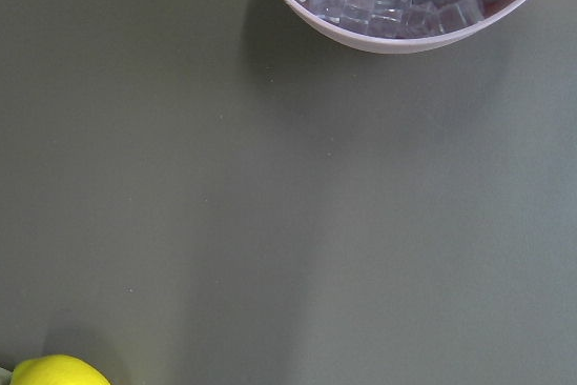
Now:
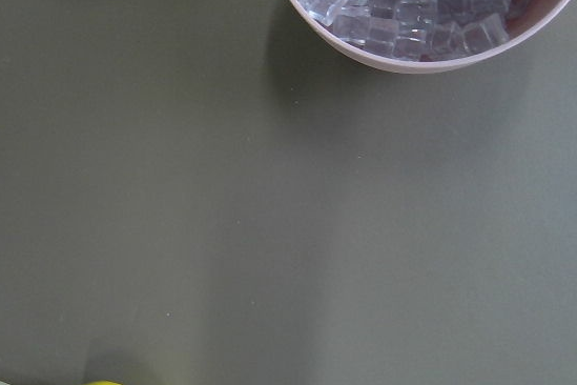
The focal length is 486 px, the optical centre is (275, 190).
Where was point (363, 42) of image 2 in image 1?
[338, 20]
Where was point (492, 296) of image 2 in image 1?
[458, 284]
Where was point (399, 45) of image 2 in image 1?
[374, 24]
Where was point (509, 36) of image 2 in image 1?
[484, 17]
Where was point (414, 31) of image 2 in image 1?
[391, 10]
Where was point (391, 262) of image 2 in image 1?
[358, 246]
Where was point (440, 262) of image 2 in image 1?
[408, 248]
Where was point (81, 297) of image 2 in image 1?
[43, 269]
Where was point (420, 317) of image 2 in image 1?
[385, 303]
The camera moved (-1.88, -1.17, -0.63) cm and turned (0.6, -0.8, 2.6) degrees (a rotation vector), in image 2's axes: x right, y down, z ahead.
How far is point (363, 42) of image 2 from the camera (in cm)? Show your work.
Match in image 1: (338, 20)
Lens distortion: small
With the camera's turn undone = (338, 20) rotated by (-0.6, 0.8, -2.6) degrees = (337, 23)
Shift in x = 337 - 363 = -26 px
Pixels from centre = 337 - 275 = 62 px
Depth = (focal length * move right - pixels from centre * move ahead) / shift = (486 * (-1.88) - 62 * (-0.63)) / (-26) = (-913.68 - (-39.06)) / (-26) = -874.62 / (-26) = 33.6 cm
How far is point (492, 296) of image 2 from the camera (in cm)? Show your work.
Match in image 1: (458, 284)
Lens distortion: small
With the camera's turn undone = (458, 284) rotated by (-0.6, 0.8, -2.6) degrees = (470, 281)
Shift in x = 470 - 492 = -22 px
Pixels from centre = 470 - 275 = 195 px
Depth = (focal length * move right - pixels from centre * move ahead) / shift = (486 * (-1.88) - 195 * (-0.63)) / (-22) = (-913.68 - (-122.85)) / (-22) = -790.83 / (-22) = 35.9 cm
